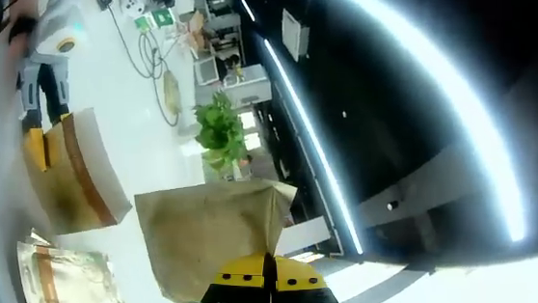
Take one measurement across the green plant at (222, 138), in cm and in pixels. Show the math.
Real size ≈ 26.9 cm
Opposite edges: (205, 105), (234, 160)
Size in the image = √((234 − 205)² + (160 − 105)²) = 62 px
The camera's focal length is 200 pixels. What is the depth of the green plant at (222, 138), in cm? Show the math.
Depth = focal length × real size ÷ size in the image = 200 × 26.9 ÷ 62 = 86.8 cm
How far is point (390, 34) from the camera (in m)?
1.756
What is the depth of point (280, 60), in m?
4.532
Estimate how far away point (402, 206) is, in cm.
236.1
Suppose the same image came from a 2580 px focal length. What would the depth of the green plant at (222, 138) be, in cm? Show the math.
Depth = focal length × real size ÷ size in the image = 2580 × 26.9 ÷ 62 = 1119.4 cm
